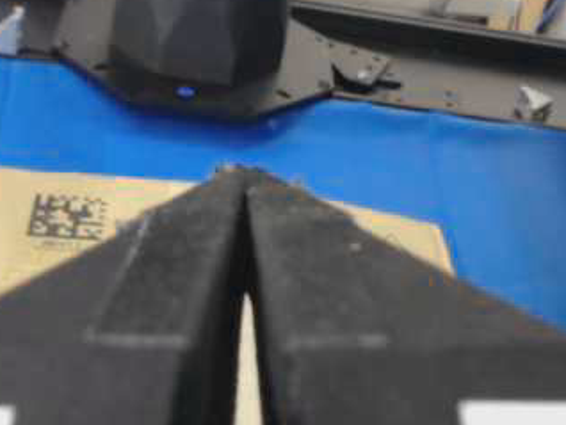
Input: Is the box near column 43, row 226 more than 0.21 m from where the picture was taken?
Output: Yes.
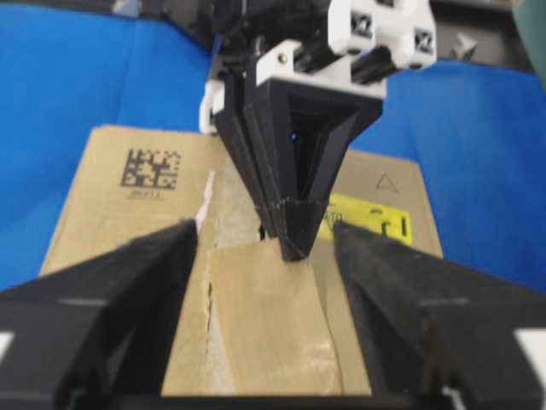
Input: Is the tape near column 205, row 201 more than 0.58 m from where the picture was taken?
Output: No.
